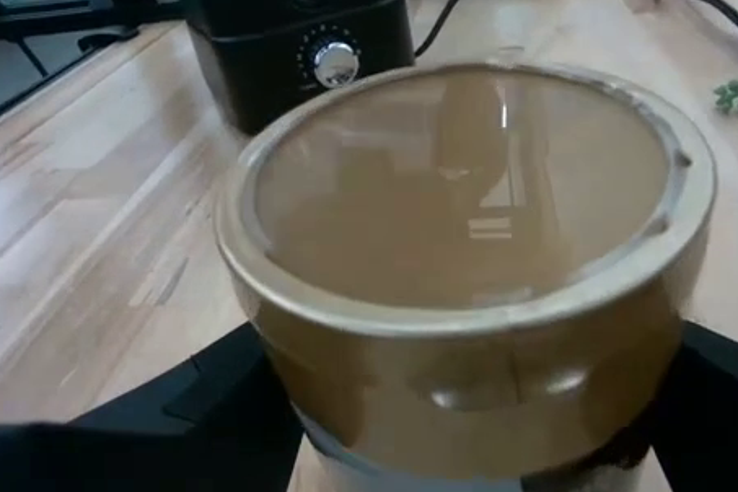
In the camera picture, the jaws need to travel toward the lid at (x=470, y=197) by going up.
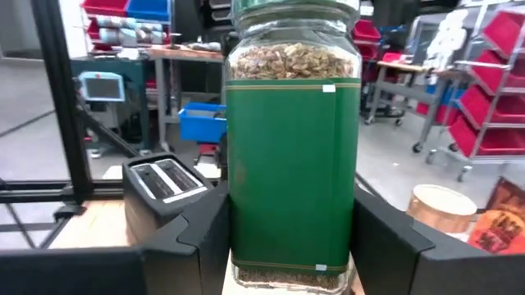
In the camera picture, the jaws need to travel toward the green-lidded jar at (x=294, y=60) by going up.
